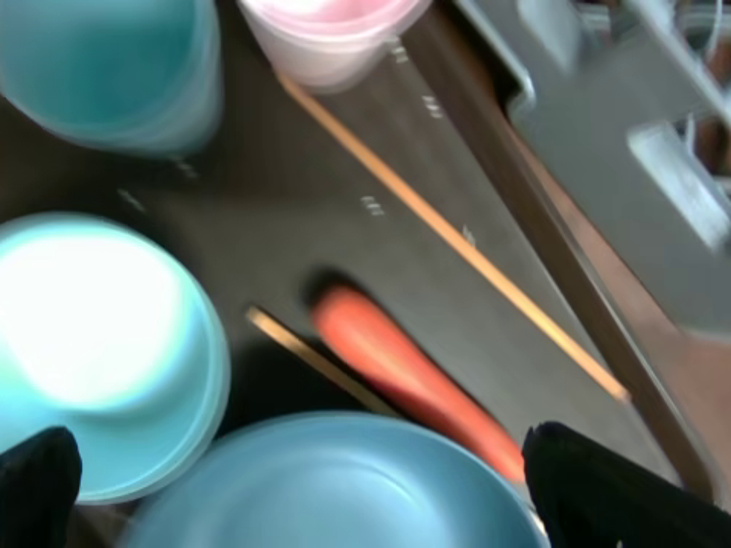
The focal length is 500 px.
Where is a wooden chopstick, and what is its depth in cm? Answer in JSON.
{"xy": [375, 165], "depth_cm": 24.9}
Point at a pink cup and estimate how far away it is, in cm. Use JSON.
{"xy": [320, 37], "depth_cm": 16.4}
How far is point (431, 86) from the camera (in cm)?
24.4
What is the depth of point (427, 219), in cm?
25.1
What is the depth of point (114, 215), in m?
0.249
